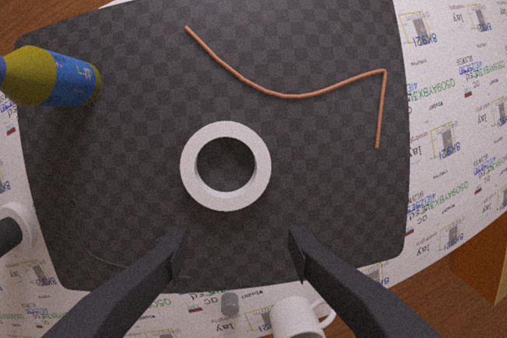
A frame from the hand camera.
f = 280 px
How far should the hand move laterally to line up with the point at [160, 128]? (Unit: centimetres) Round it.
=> 10 centimetres to the left
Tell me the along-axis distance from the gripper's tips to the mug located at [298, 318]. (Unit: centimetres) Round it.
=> around 15 centimetres
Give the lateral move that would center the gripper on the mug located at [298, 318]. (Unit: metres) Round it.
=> 0.09 metres to the right
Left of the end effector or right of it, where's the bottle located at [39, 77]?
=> left
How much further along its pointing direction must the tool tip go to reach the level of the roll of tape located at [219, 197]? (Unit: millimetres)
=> around 172 millimetres
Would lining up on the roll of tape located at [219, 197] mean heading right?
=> no
